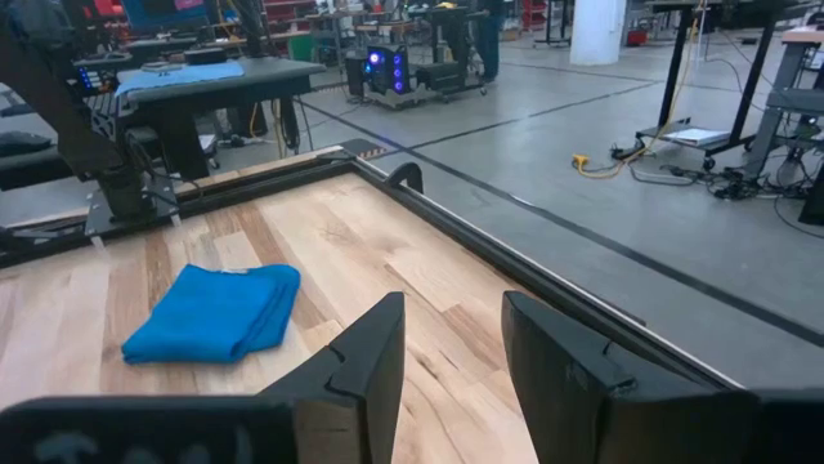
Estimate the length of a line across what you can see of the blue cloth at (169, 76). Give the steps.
Actual size ~ 31.2 cm
Endpoints: (120, 85), (240, 65)
Size in pixels = sqrt((240 - 120)**2 + (85 - 65)**2) = 122 px
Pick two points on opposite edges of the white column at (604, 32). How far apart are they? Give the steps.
Actual size ~ 62.7 cm
Endpoints: (574, 30), (622, 34)
Size in pixels = sqrt((622 - 574)**2 + (34 - 30)**2) = 48 px
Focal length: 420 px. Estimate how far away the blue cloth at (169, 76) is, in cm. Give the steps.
Depth = focal length * actual size / size in pixels = 420 * 31.2 / 122 = 107.4 cm
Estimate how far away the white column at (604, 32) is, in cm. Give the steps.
Depth = focal length * actual size / size in pixels = 420 * 62.7 / 48 = 548.6 cm
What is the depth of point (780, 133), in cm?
257.0
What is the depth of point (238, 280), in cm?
48.8
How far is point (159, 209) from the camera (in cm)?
65.3
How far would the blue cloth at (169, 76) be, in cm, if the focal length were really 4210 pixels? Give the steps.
Depth = focal length * actual size / size in pixels = 4210 * 31.2 / 122 = 1076.7 cm
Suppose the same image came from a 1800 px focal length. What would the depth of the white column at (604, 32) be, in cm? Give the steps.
Depth = focal length * actual size / size in pixels = 1800 * 62.7 / 48 = 2351.2 cm
